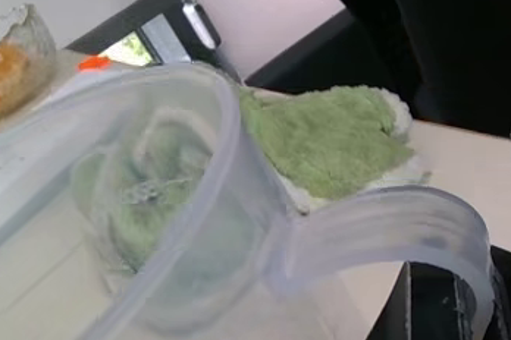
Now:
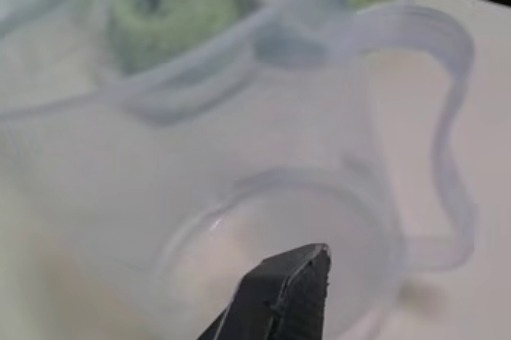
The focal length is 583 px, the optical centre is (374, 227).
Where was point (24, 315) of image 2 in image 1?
out of view
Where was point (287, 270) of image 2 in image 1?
on the gripper
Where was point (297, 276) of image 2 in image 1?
on the gripper
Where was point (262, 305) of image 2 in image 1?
on the gripper
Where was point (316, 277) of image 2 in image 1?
on the gripper
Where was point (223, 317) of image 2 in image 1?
on the gripper
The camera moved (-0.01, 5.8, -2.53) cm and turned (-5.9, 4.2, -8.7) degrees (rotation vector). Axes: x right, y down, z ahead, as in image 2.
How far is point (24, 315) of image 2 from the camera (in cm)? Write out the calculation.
Same point in image 1: out of view, so can't triangulate
Depth by eye ≈ 20.1 cm
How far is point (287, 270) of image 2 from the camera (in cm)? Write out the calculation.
Same point in image 1: it moves with the camera, so can't triangulate
Depth by eye ≈ 8.1 cm
